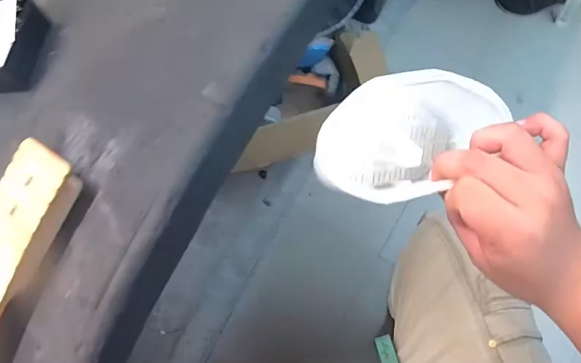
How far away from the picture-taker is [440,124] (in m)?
0.377

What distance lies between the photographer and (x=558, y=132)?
270 millimetres

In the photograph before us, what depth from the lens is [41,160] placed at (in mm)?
287

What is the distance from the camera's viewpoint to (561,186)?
27.0 centimetres

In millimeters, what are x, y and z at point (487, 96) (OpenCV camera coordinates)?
(140, -66, 296)

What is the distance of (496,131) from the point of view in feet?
0.917

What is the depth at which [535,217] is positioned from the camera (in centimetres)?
25.2

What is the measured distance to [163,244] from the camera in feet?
1.040

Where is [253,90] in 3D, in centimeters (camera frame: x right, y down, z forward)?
(-2.8, -7.1, 33.9)

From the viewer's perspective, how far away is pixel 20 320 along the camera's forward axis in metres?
0.283

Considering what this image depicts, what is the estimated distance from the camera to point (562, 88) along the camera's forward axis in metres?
1.175

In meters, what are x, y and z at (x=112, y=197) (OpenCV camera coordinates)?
(-0.130, 0.008, 0.308)
